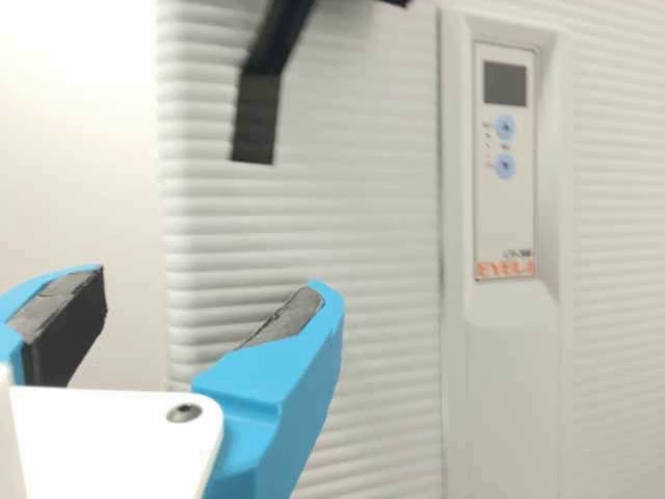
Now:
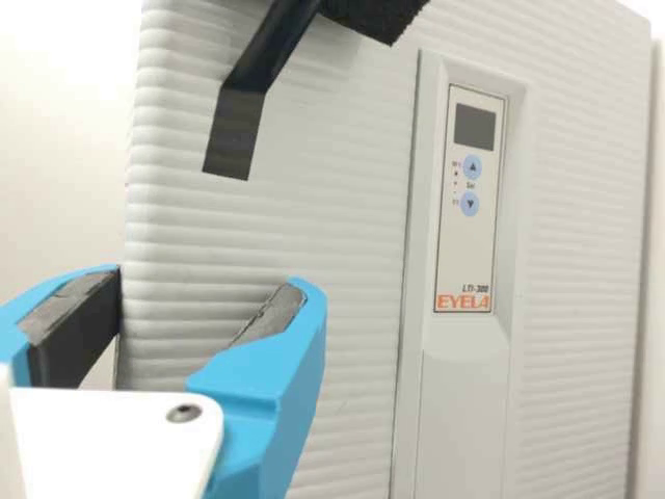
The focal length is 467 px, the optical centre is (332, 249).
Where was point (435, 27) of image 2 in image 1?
out of view
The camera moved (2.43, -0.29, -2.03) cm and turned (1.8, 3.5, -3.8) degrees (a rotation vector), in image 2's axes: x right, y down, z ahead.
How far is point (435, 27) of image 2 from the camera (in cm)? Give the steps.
Same point in image 1: out of view, so can't triangulate
Depth by eye ≈ 14.8 cm
